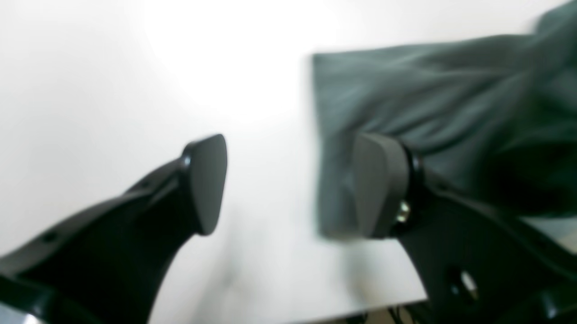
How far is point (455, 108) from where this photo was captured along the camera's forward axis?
163 millimetres

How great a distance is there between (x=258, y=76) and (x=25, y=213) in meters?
0.179

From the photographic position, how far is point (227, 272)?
0.169 m

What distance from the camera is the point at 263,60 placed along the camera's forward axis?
174mm

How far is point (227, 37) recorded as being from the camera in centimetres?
17.2

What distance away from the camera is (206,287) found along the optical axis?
6.59 inches

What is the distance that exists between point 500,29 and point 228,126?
22.4cm

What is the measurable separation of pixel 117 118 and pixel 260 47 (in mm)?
109

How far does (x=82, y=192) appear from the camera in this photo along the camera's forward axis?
6.29 inches

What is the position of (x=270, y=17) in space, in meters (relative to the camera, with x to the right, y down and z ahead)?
(-0.017, -0.106, 0.175)

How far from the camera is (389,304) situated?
0.578 feet

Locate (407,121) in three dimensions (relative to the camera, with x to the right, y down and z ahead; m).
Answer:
(0.076, -0.029, 0.164)

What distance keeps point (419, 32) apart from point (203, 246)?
0.223m

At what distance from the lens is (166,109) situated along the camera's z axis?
0.167m

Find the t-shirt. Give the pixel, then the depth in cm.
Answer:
(428, 99), 16.3 cm
